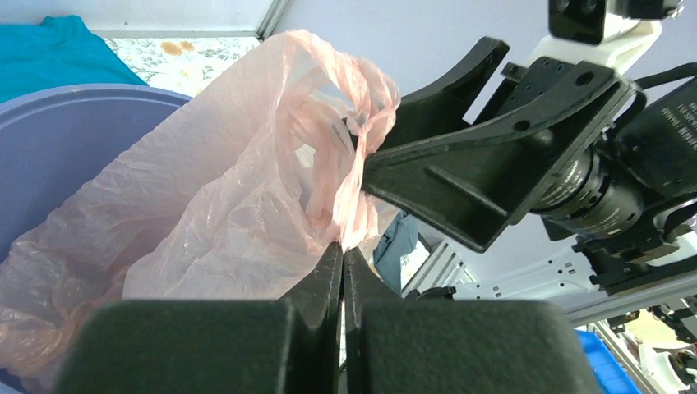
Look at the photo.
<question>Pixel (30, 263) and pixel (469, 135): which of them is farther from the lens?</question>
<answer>pixel (30, 263)</answer>
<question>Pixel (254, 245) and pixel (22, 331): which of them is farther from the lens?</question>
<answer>pixel (22, 331)</answer>
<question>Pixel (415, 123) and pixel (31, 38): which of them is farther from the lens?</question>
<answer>pixel (31, 38)</answer>
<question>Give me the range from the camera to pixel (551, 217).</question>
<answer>0.228 metres</answer>
